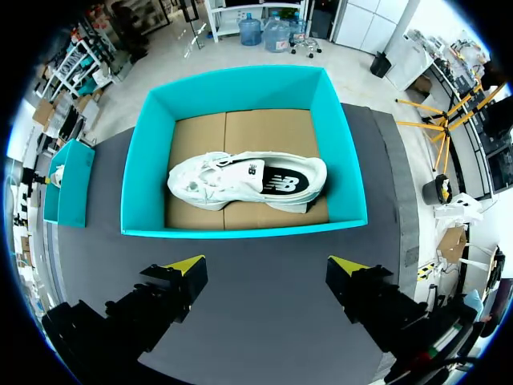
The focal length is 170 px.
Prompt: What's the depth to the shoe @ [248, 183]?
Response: Depth: 24 centimetres.

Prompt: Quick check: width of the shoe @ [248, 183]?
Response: Roughly 7 centimetres.

